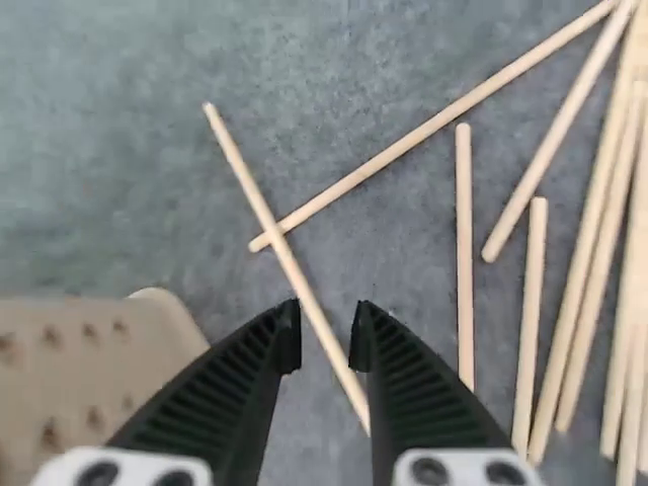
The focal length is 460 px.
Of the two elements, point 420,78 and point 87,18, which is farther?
point 87,18

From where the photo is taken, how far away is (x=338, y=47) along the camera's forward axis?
21.1 cm

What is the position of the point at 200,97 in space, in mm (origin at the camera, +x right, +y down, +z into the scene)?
(-65, -71, 223)

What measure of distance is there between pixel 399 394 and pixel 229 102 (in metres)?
0.171

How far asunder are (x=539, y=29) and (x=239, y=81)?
136 millimetres

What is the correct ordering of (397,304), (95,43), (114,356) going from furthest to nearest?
(95,43)
(397,304)
(114,356)

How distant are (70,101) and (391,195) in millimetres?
175

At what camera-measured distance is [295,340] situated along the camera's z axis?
4.79 inches

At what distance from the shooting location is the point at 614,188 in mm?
177

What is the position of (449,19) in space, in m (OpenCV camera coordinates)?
(0.051, -0.099, 0.203)

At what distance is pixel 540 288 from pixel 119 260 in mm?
188

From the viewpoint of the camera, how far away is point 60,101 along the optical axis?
0.239 m

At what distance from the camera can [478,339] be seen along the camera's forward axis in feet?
0.607

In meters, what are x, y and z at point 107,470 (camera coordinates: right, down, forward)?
(-0.036, 0.036, 0.072)

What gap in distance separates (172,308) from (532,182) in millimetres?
164

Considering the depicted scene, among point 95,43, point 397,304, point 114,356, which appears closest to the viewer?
point 114,356

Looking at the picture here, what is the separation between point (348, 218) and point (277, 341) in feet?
0.314

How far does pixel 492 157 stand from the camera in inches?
7.54

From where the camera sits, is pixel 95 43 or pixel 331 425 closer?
pixel 331 425

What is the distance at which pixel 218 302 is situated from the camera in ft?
0.683

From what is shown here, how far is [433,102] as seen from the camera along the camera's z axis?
199 mm

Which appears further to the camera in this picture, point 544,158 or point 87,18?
point 87,18

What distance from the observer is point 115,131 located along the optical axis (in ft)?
0.755
